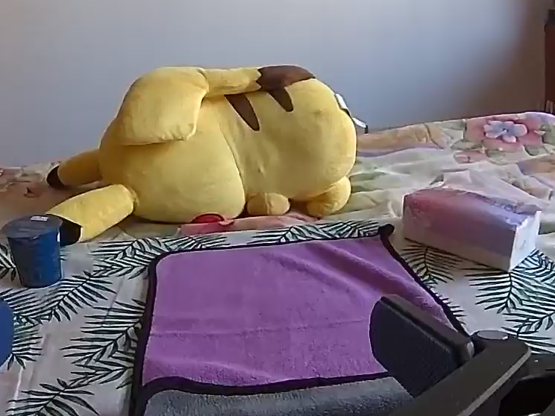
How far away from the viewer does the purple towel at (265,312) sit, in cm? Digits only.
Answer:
50.1
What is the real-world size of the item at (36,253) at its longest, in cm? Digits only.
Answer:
7.9
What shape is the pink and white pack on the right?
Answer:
It's a rectangular block.
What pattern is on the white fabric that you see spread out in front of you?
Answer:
The white fabric has a pattern of dark green, palm-like leaves.
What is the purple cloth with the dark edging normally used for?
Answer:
It's normally used for wiping or drying things.
